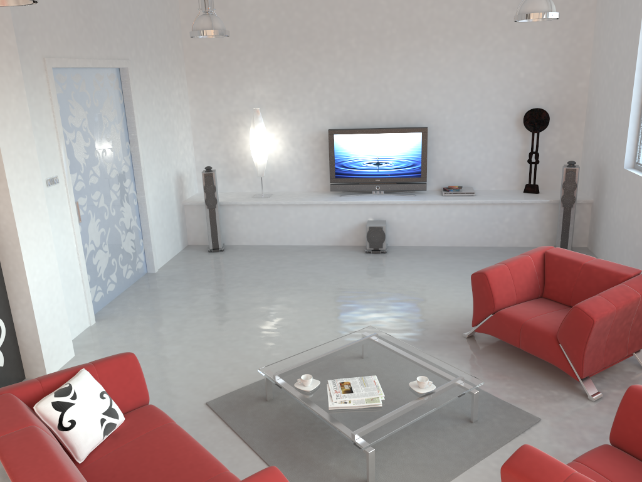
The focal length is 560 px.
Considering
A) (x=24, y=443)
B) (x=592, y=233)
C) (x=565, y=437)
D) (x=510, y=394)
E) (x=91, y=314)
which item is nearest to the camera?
(x=24, y=443)

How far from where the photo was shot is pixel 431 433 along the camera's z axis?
3.71m

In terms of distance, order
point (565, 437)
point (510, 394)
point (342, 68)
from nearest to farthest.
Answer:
point (565, 437), point (510, 394), point (342, 68)

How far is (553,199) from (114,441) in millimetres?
6019

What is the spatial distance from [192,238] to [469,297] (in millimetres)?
4129

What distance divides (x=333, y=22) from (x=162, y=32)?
2.26 meters

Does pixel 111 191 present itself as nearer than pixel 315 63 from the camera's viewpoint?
Yes

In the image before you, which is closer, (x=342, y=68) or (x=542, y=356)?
(x=542, y=356)

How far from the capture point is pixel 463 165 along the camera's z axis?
25.7ft

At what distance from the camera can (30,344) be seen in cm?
452

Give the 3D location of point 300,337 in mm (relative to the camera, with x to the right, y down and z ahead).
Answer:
(-188, 895, 5138)

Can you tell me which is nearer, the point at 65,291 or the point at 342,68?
the point at 65,291

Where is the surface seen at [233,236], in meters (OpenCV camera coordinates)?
(-1.26, -0.07, 7.99)

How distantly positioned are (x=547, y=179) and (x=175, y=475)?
656cm

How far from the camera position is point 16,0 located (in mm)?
2670

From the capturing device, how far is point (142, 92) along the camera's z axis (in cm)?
666

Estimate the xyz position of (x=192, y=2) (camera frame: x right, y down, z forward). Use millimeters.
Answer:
(-1783, -3292, 7692)

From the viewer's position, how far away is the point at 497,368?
4.49 meters

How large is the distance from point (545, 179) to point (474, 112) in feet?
4.46

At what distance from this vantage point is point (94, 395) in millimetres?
3198

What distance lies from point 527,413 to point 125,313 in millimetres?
4021

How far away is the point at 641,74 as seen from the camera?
582cm

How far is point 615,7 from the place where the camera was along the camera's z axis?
6369 millimetres
